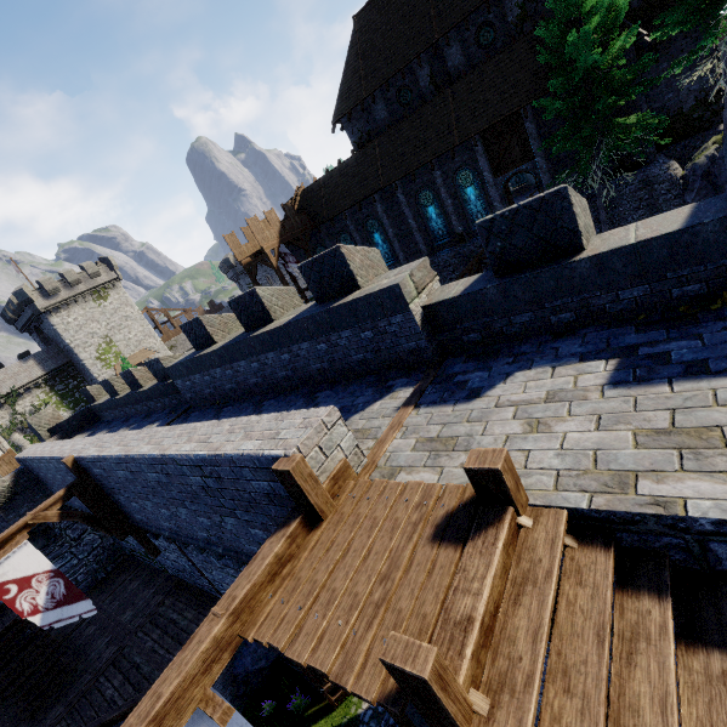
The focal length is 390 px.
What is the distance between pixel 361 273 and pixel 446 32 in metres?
24.8

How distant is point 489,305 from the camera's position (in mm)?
6506

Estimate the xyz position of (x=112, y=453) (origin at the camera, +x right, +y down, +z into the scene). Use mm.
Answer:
(-5709, 2041, 8757)

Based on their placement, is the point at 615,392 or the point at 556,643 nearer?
the point at 556,643

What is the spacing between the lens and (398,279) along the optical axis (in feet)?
22.8

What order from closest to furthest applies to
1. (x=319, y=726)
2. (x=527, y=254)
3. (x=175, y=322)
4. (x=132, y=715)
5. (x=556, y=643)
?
(x=556, y=643) < (x=132, y=715) < (x=527, y=254) < (x=319, y=726) < (x=175, y=322)

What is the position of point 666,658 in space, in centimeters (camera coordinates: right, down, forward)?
(200, 194, 256)

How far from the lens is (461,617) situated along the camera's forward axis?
281 centimetres

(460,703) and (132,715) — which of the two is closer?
(460,703)

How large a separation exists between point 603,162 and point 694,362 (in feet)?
69.5

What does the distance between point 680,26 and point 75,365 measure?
60.8 metres

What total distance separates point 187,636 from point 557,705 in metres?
14.2

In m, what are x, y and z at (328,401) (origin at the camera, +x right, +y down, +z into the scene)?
(-0.75, 0.80, 8.23)

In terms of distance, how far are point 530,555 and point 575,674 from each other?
31.3 inches

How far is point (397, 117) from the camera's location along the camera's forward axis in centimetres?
2840

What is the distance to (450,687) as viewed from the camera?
91.1 inches

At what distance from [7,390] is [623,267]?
5835cm

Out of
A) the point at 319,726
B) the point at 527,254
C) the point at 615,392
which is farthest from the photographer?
the point at 319,726

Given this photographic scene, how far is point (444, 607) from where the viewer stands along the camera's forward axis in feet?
9.65

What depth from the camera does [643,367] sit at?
454 centimetres

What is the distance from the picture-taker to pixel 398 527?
390cm

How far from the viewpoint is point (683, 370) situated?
4.20 meters

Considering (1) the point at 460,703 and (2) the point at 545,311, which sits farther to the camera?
(2) the point at 545,311
